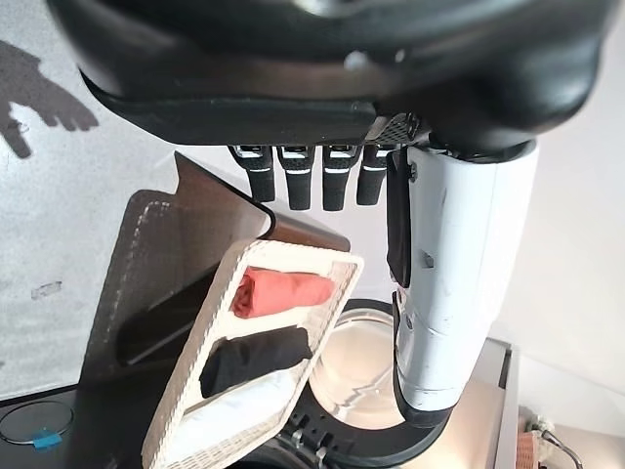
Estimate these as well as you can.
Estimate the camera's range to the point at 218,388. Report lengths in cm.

Roughly 48.9 centimetres from the viewpoint.

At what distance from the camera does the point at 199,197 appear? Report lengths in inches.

Somewhere near 29.4 inches.

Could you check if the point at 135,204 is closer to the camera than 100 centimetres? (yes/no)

Yes.

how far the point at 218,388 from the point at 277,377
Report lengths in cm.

That's roughly 15.8 centimetres.

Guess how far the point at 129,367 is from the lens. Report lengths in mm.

It's roughly 605 millimetres from the lens.

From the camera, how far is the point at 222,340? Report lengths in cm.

I'd estimate 50.4 centimetres.

